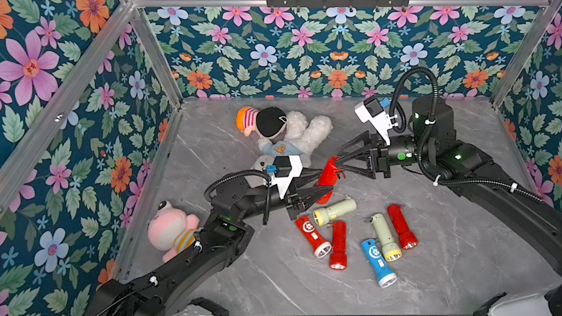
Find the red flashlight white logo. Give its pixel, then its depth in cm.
(322, 249), 84.4 cm
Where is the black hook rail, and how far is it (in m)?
(295, 2), 0.935 m
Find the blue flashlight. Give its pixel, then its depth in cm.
(387, 278), 79.5 cm
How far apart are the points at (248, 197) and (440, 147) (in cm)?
35.1
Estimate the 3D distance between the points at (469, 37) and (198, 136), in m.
0.945
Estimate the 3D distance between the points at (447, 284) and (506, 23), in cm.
78.2
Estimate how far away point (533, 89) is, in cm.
106.4
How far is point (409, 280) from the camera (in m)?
0.837
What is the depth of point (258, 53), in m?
1.109
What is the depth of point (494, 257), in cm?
87.3
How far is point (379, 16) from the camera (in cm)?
101.1
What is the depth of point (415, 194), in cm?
98.9
